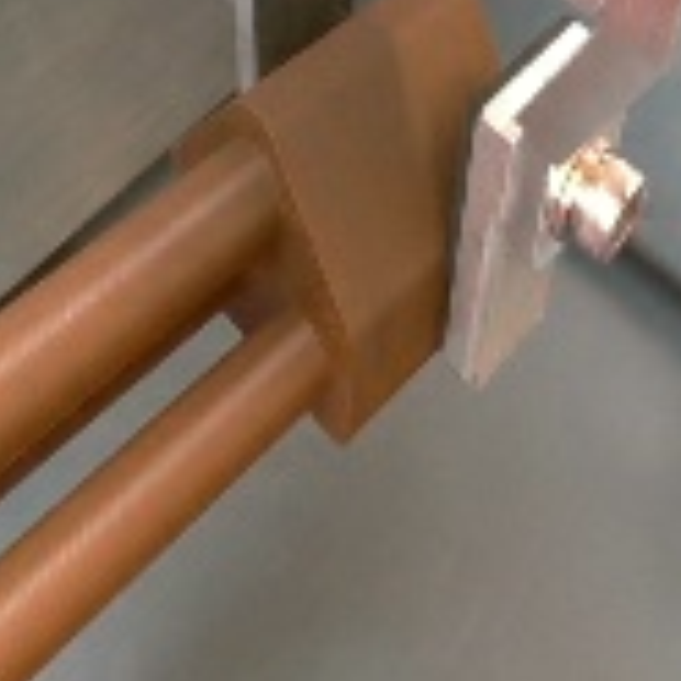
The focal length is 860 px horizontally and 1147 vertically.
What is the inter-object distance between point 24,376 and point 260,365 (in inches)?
1.32

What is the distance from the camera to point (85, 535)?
0.108 metres

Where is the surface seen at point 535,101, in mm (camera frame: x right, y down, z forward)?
(25, -23, 111)

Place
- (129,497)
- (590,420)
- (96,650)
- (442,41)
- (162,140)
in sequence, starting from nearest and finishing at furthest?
1. (129,497)
2. (442,41)
3. (96,650)
4. (590,420)
5. (162,140)

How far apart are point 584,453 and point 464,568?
0.046m

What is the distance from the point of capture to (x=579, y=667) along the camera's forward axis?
0.704 ft

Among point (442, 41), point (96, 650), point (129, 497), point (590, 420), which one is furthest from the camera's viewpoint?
point (590, 420)

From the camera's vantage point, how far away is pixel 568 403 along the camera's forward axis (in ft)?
0.828

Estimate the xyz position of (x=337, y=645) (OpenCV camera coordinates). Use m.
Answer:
(-0.001, 0.058, 0.214)

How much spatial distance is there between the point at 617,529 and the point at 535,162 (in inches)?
5.61

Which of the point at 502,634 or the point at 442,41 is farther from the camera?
the point at 502,634

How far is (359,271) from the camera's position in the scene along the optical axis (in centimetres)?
12.4

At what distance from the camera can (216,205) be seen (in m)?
0.118

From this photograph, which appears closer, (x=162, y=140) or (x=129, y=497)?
(x=129, y=497)

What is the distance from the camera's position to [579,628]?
0.219 meters

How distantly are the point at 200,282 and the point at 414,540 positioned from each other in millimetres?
128

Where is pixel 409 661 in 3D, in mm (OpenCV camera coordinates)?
(17, 60, 213)

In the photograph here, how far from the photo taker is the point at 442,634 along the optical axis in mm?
217

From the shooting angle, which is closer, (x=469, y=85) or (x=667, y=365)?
(x=469, y=85)

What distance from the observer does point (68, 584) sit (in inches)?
4.17

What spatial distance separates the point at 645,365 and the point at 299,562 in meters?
0.116

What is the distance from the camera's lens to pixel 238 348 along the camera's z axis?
0.416 ft

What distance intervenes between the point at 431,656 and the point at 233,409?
11.4cm
